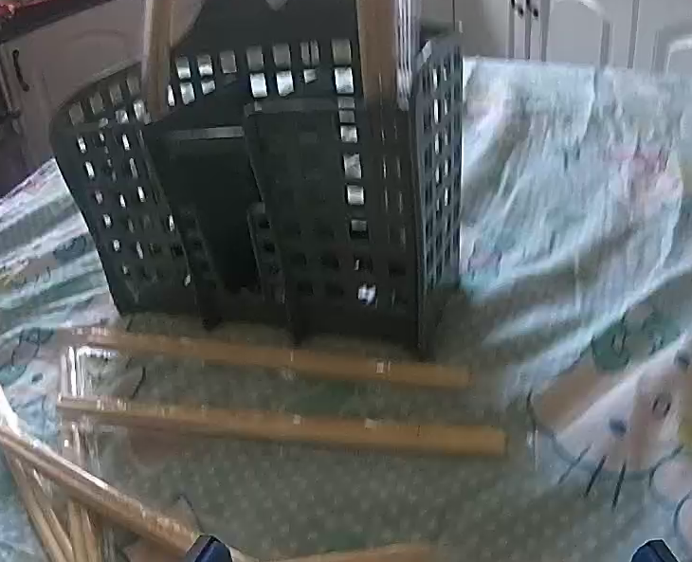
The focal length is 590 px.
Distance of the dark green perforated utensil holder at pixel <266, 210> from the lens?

0.224m

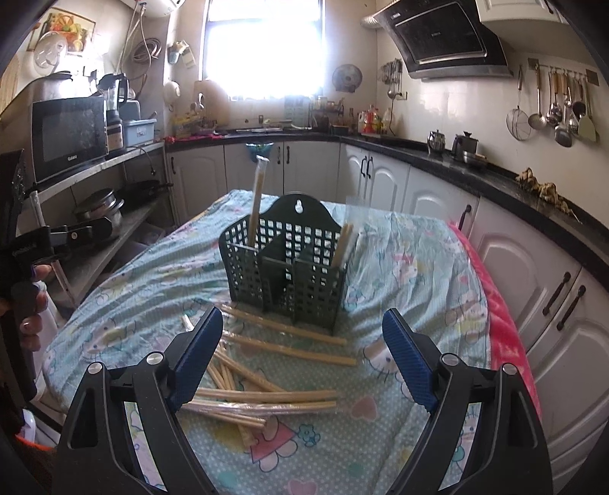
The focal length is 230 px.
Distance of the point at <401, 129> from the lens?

1.607m

